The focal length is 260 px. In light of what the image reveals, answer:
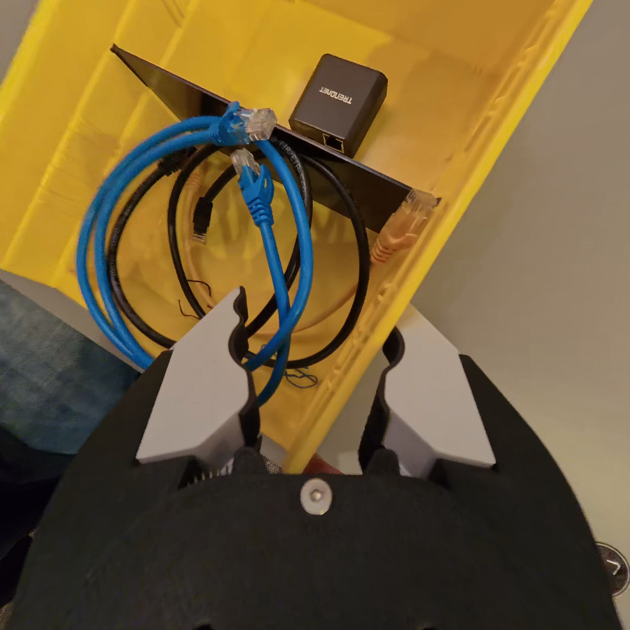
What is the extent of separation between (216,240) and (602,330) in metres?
0.281

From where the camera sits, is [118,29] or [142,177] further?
[142,177]

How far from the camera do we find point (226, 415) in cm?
6.8

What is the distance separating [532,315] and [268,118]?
200 millimetres

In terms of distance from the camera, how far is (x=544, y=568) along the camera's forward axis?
0.146 feet

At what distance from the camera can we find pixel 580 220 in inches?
6.94

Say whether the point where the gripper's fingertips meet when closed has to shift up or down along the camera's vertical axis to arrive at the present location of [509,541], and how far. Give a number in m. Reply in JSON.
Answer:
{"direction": "down", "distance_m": 0.055}

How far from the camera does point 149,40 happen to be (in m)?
0.159

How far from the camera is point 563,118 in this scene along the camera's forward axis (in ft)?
0.586

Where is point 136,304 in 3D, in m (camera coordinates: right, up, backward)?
(-0.140, 0.008, -0.206)

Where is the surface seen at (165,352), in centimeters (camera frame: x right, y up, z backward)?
(-5.0, -1.3, -8.8)

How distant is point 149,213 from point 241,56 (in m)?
0.144

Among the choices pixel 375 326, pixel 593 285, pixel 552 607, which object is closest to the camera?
pixel 552 607

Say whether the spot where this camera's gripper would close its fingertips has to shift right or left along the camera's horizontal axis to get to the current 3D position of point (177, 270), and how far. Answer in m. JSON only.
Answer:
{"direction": "left", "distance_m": 0.101}

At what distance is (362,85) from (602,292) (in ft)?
0.686

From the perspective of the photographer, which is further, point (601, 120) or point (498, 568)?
point (601, 120)

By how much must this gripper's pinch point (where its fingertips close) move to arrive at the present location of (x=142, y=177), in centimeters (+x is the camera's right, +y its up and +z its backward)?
(-12.3, 8.3, -3.5)

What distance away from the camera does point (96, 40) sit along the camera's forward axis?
14.1 cm

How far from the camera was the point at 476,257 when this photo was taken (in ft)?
0.611

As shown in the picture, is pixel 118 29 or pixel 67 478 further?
pixel 118 29

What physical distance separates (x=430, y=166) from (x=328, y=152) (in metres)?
0.102

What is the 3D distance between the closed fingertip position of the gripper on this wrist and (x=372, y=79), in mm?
148

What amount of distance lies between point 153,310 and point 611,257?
12.82 inches

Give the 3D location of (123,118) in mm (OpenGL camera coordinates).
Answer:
(-122, 125, -168)

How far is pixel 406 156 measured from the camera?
192 mm

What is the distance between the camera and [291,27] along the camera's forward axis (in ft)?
0.690

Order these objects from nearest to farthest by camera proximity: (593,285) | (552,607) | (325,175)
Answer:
(552,607)
(325,175)
(593,285)
